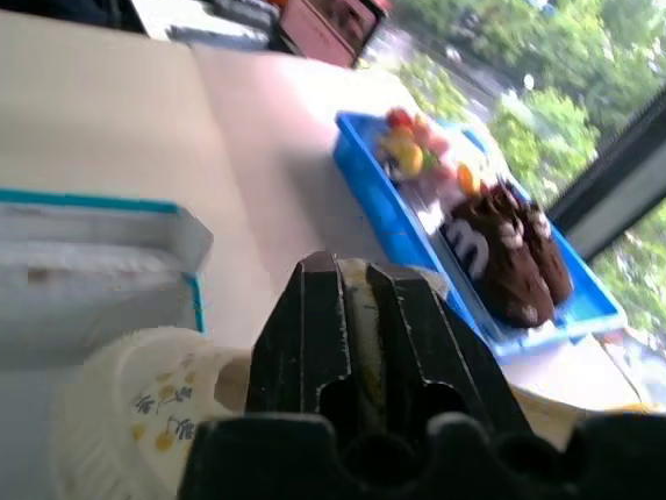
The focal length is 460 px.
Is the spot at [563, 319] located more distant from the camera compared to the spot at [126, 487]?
Yes

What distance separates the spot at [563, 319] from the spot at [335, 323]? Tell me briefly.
Close to 20.6 inches.

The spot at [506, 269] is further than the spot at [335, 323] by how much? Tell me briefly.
Approximately 15.6 inches.

